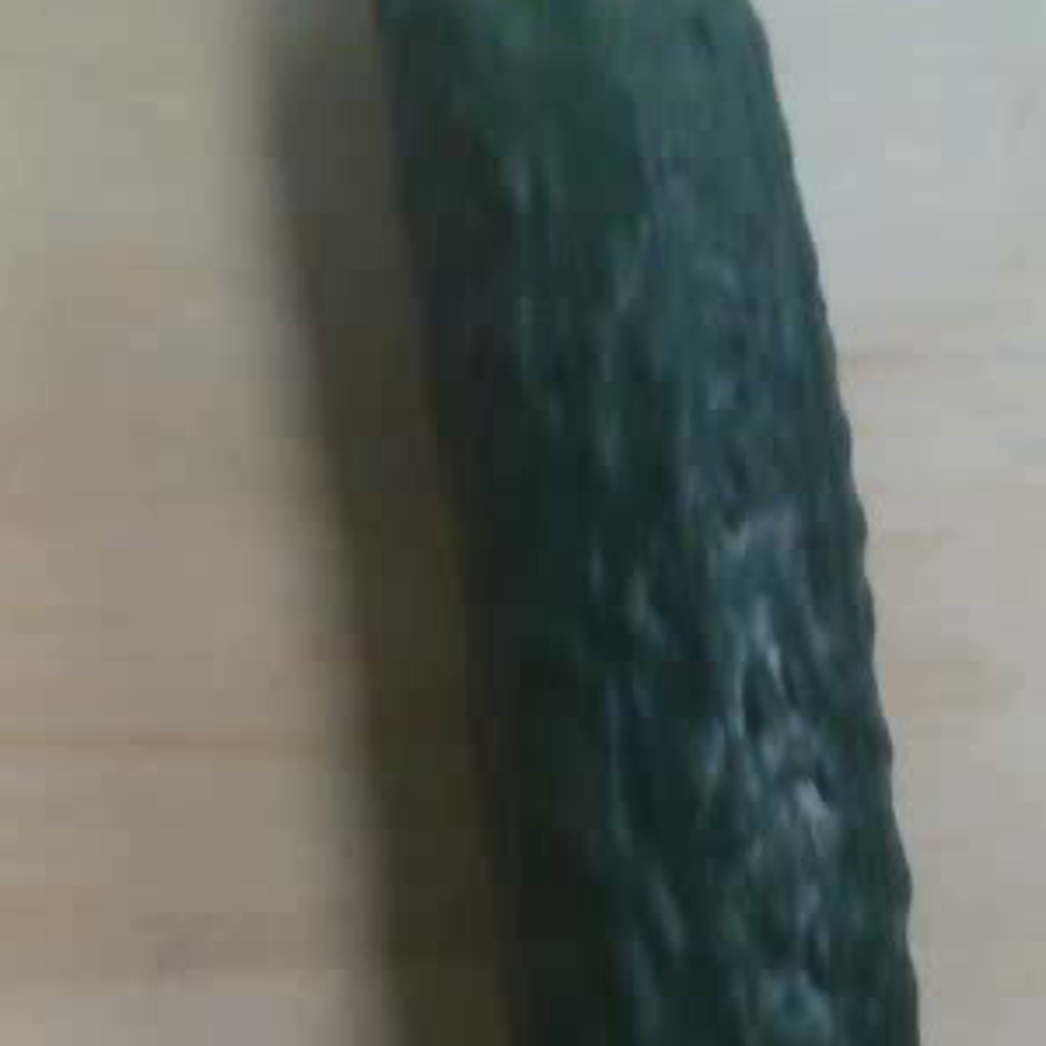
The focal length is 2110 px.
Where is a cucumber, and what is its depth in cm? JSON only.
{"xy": [701, 872], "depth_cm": 18.3}
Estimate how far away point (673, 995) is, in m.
0.182
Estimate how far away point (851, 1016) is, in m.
0.183
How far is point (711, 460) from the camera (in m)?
0.188
